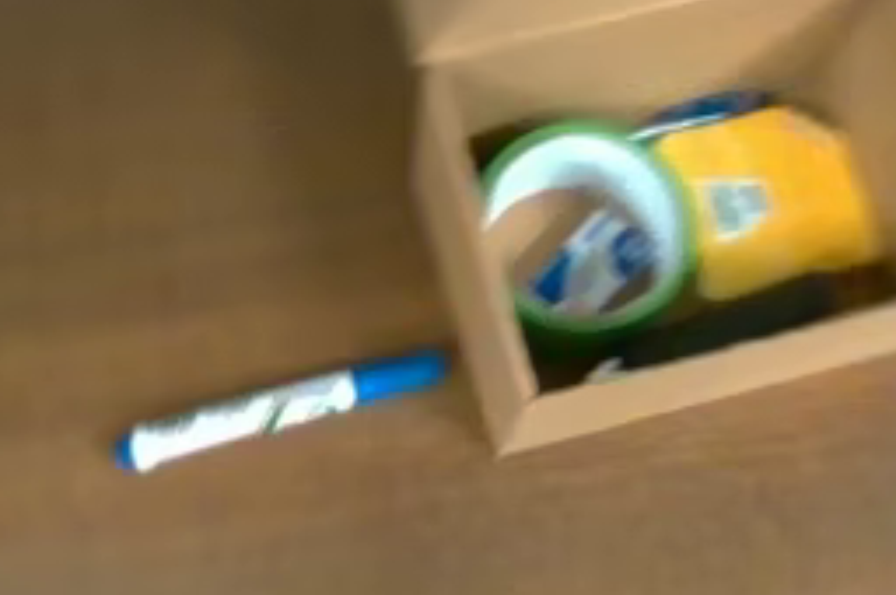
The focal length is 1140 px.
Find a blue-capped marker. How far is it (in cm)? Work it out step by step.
Location: (390, 376)
Endpoints: (116, 455), (446, 359)
Size in pixels = sqrt((446 - 116)^2 + (455 - 359)^2) = 344 px
Physical size ≈ 14.1 cm
Distance from the camera = focal length * physical size / size in pixels = 1140 * 14.1 / 344 = 46.7 cm
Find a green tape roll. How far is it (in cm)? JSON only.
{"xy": [579, 155], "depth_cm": 47.4}
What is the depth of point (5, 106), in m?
0.52
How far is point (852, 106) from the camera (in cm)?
48.8
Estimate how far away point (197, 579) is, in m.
0.47
